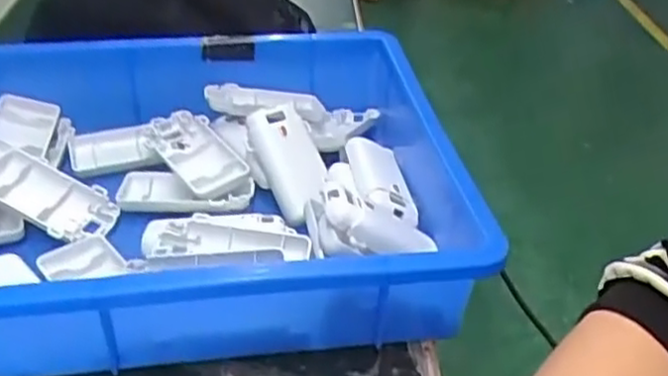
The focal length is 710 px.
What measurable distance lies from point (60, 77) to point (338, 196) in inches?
12.58

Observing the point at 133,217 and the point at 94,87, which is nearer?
the point at 133,217

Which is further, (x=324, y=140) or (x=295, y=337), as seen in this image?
(x=324, y=140)

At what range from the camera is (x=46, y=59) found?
1.980ft

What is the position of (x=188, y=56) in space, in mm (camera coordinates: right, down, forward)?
(-123, -111, 603)

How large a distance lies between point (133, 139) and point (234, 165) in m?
0.114

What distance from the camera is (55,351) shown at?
1.252 feet

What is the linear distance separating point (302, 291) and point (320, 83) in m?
0.308

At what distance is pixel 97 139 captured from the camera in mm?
588

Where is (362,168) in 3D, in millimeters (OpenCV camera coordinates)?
(20, -14, 510)

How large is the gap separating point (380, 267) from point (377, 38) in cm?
29.3

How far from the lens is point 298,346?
0.416m

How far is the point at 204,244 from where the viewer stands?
0.453 meters

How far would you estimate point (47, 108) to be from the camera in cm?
59.4

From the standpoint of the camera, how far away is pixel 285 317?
390 millimetres

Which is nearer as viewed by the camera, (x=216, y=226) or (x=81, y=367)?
(x=81, y=367)

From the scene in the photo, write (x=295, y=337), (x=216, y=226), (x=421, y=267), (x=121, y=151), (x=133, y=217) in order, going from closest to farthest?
1. (x=421, y=267)
2. (x=295, y=337)
3. (x=216, y=226)
4. (x=133, y=217)
5. (x=121, y=151)

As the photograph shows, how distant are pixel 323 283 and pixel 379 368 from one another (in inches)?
3.16

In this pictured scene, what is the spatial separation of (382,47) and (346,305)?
0.899ft

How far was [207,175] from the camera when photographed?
52.5cm

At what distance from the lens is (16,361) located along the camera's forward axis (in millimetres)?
383

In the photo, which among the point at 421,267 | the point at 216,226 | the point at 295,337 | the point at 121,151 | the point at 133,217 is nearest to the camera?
the point at 421,267

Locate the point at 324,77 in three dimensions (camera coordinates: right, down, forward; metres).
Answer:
(-0.008, -0.098, 0.635)
